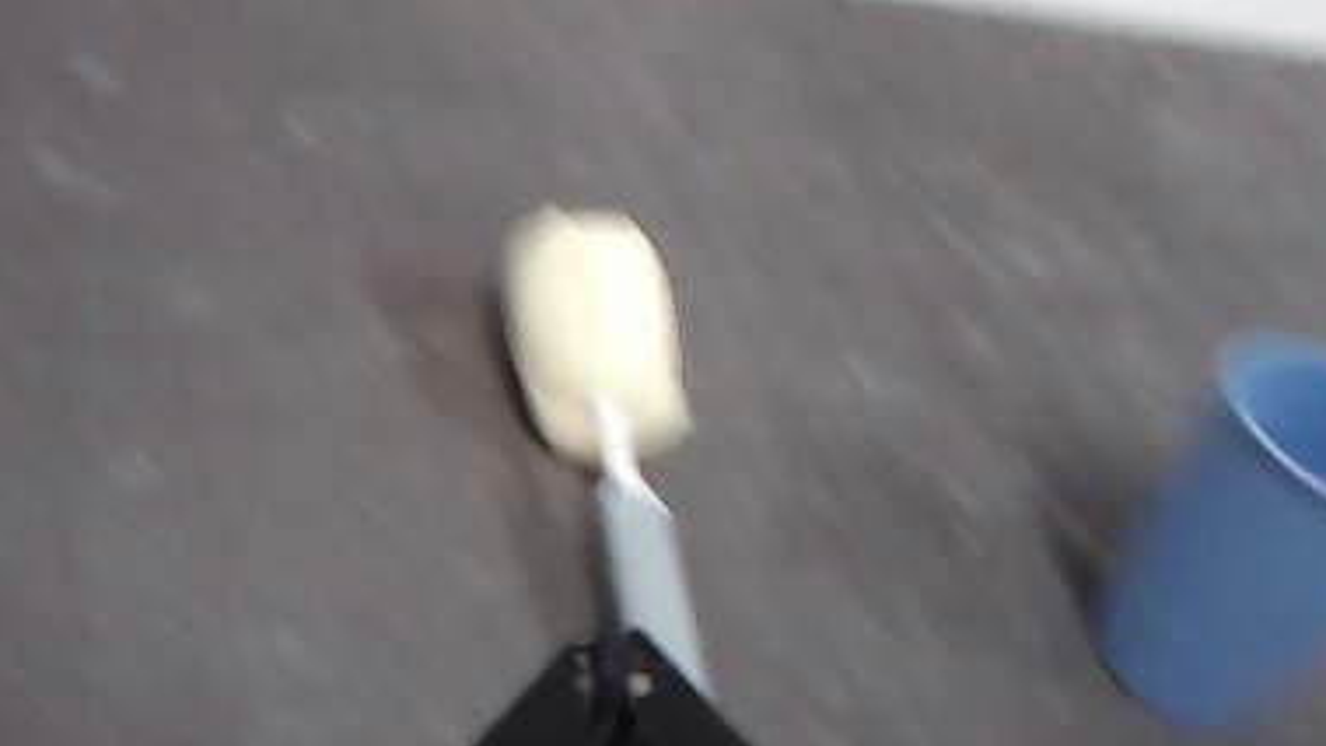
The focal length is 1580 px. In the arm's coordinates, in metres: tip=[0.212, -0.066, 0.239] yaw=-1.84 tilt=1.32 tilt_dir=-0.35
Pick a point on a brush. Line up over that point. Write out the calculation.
Brush: pixel (614, 394)
Where the gripper would land: below the image
Gap right in the image ≈ 0.059 m
Gap up in the image ≈ 0.308 m
Image right, in the arm's axes = (cos(yaw), sin(yaw)) = (cos(-1.84), sin(-1.84)) = (-0.266, -0.964)
Image up, in the arm's axes = (-sin(yaw), cos(yaw)) = (0.964, -0.266)
Move = gap right × image right + gap up × image up = 0.059 × (-0.266, -0.964) + 0.308 × (0.964, -0.266) = (0.281, -0.139) m
Goal = tip + move = (0.212, -0.066) + (0.281, -0.139) = (0.493, -0.205) m
Distance to move = √(0.281² + (-0.139)²) = 0.313 m
Lined up before the move (within 0.02 m)? 0.313 ≥ 0.02, so no
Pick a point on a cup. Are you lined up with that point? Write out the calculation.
Cup: pixel (1296, 530)
Where the gripper would land: below the image
Gap right in the image ≈ 0.245 m
Gap up in the image ≈ 0.247 m
Image right, in the arm's axes = (cos(yaw), sin(yaw)) = (cos(-1.84), sin(-1.84)) = (-0.266, -0.964)
Image up, in the arm's axes = (-sin(yaw), cos(yaw)) = (0.964, -0.266)
Move = gap right × image right + gap up × image up = 0.245 × (-0.266, -0.964) + 0.247 × (0.964, -0.266) = (0.173, -0.302) m
Goal = tip + move = (0.212, -0.066) + (0.173, -0.302) = (0.385, -0.368) m
Distance to move = √(0.173² + (-0.302)²) = 0.348 m
Lined up (within 0.02 m)? 0.348 ≥ 0.02, so no
